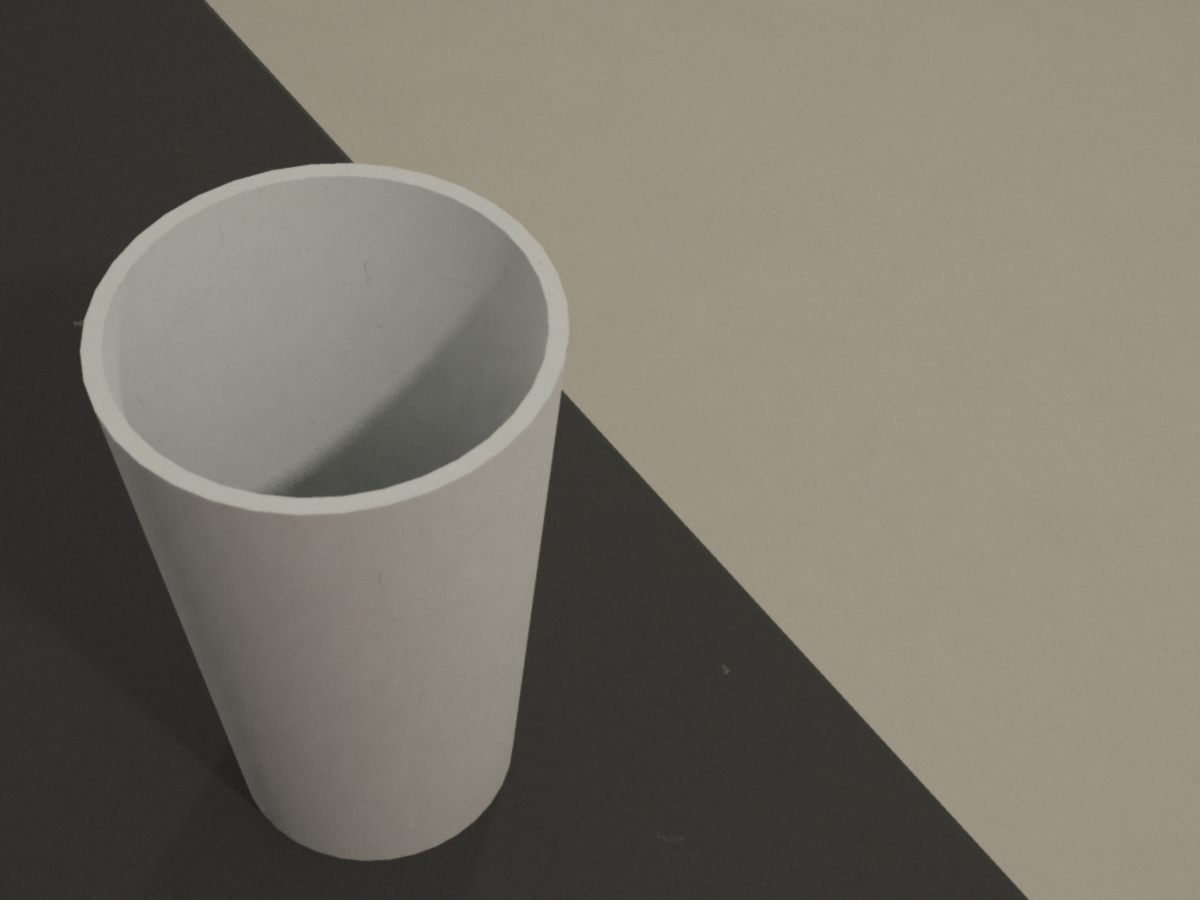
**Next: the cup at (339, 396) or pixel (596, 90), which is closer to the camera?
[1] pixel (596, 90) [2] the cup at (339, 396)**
2

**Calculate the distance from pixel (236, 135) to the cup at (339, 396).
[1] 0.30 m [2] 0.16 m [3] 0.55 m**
2

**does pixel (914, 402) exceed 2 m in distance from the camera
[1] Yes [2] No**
2

